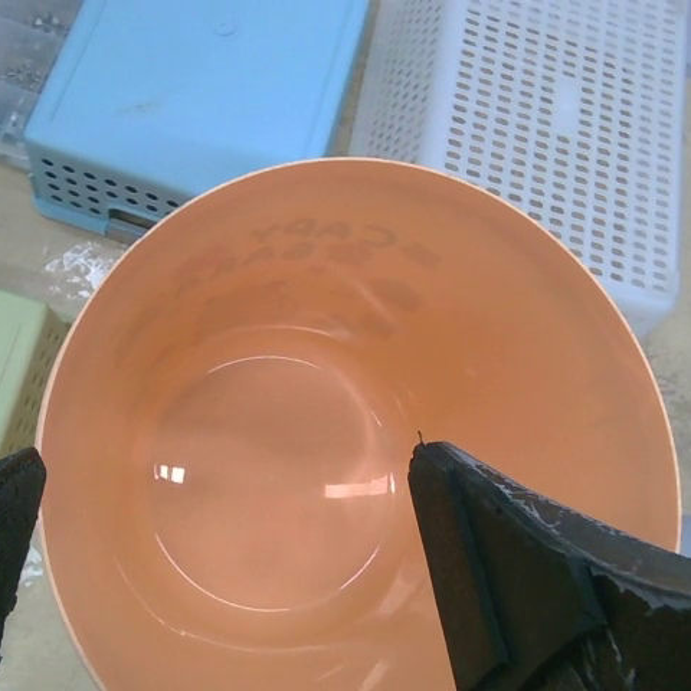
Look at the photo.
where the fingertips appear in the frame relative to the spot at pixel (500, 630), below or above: Above.
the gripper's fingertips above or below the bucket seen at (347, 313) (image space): Below.
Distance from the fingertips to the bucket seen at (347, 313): 25 centimetres.
